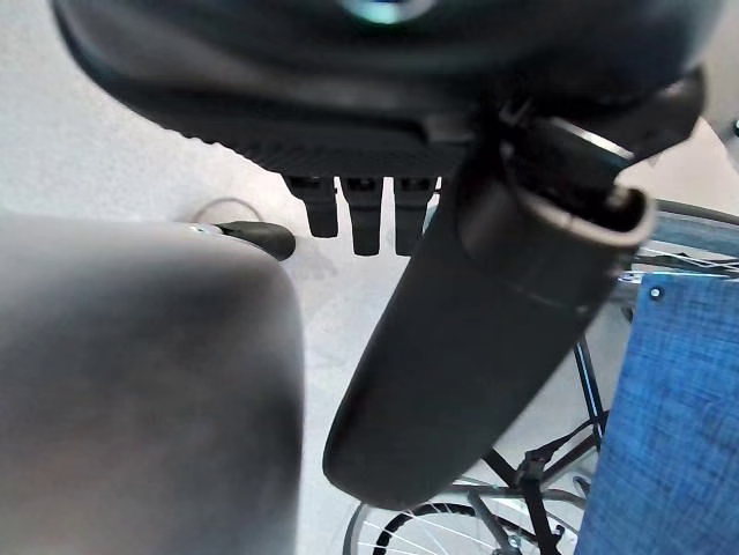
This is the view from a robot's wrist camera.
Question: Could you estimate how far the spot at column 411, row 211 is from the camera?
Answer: Around 15.5 cm.

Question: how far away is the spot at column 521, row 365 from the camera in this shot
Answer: Its depth is about 6.1 cm.

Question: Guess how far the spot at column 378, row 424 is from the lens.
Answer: That's 7.4 cm.

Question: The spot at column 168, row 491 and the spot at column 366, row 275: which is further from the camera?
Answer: It's the spot at column 366, row 275.

